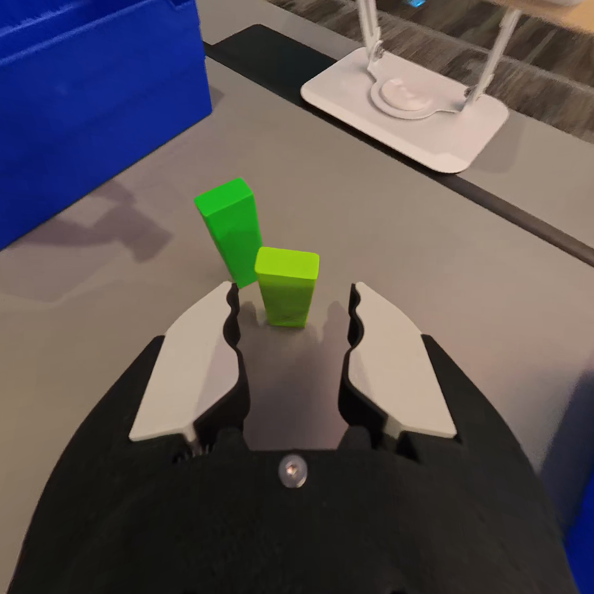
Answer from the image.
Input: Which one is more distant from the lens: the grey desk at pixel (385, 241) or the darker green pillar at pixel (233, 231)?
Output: the grey desk
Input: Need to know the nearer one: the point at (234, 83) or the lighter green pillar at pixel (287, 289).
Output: the lighter green pillar at pixel (287, 289)
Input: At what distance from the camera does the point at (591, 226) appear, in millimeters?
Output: 246 mm
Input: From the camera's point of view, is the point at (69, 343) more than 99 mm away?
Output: yes
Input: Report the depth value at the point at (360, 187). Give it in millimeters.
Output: 260 mm
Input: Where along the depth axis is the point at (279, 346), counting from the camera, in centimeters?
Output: 19.3 cm
